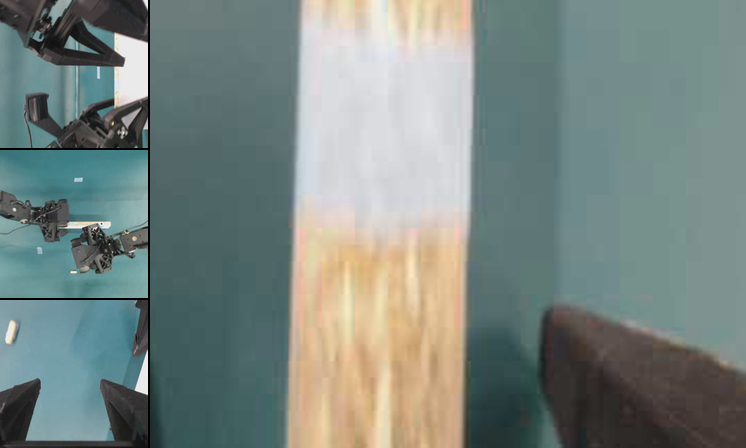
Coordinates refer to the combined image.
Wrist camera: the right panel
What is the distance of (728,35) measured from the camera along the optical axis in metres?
0.191

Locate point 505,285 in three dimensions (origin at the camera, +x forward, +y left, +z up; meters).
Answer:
(0.183, -0.008, -0.008)

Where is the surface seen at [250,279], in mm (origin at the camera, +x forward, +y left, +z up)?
(177, 27, -7)

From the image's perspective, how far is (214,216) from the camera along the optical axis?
0.582ft

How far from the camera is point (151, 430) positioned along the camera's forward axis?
0.172 meters

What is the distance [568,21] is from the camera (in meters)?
0.188

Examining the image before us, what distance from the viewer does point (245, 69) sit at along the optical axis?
0.180 metres

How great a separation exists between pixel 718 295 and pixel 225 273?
6.8 cm

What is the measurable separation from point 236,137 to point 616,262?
55 mm

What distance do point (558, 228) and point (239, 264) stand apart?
44 millimetres

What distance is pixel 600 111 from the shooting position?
0.187 m

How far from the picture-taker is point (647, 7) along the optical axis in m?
0.190

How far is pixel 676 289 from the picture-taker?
0.186 metres

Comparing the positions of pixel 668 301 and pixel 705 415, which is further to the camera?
pixel 668 301

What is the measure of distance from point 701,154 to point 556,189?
0.021 m

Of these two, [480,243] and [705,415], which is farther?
[480,243]

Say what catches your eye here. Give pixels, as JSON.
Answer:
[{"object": "board", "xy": [376, 421]}]
